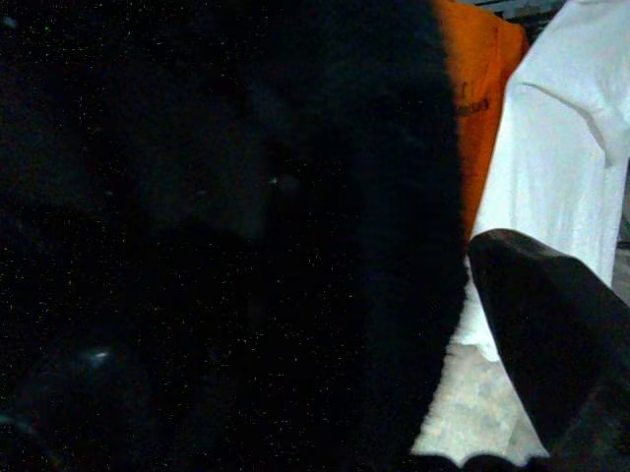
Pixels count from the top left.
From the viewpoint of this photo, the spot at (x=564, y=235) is 66.4cm away.
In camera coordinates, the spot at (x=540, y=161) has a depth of 58.5cm.
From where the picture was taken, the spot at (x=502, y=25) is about 63.2cm away.
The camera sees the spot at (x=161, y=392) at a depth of 6.3cm.
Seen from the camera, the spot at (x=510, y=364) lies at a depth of 7.8cm.
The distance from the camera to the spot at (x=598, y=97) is 57.8cm.
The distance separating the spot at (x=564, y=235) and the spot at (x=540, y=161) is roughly 16.1cm.
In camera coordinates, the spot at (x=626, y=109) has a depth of 61.2cm.
